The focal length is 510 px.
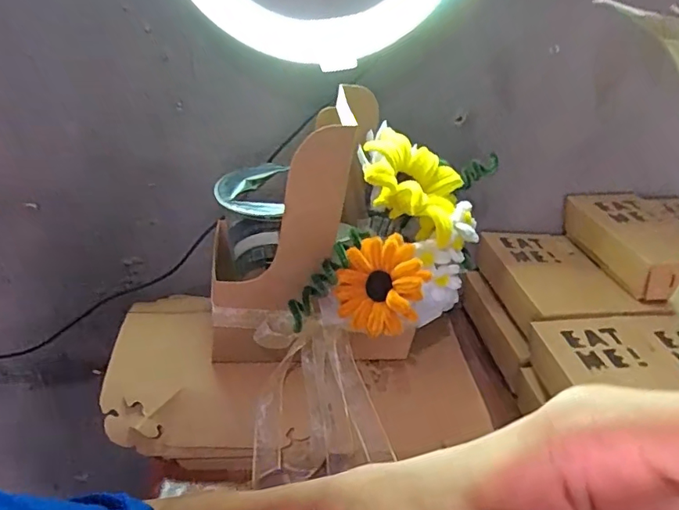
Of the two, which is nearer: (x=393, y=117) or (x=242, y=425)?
(x=242, y=425)

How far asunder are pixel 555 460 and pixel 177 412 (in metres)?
0.36

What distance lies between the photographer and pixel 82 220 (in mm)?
507

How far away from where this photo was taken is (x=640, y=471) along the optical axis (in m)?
0.11

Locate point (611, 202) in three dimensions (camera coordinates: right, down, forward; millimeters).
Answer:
(315, -60, 590)

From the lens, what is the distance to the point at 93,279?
1.812 ft

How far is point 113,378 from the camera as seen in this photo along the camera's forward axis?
1.405 feet

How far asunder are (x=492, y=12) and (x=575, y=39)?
0.12 m

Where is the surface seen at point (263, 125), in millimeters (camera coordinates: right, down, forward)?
(-77, -130, 511)

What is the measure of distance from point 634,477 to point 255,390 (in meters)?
0.36

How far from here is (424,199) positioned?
378 millimetres

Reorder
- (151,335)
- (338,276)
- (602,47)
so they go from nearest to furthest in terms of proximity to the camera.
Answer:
(338,276) < (151,335) < (602,47)

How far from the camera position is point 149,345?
0.46m

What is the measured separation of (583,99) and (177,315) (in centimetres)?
49.4

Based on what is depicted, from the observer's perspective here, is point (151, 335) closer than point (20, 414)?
Yes

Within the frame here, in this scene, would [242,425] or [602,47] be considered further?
[602,47]

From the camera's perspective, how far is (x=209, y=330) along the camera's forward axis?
18.87 inches

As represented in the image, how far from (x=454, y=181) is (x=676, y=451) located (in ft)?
1.13

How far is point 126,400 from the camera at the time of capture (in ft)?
1.36

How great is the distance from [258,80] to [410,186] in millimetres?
182

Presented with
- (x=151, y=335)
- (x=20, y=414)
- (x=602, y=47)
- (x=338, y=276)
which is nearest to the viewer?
(x=338, y=276)

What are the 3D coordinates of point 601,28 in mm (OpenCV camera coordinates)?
(275, -238, 534)

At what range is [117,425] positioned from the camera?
0.41 meters
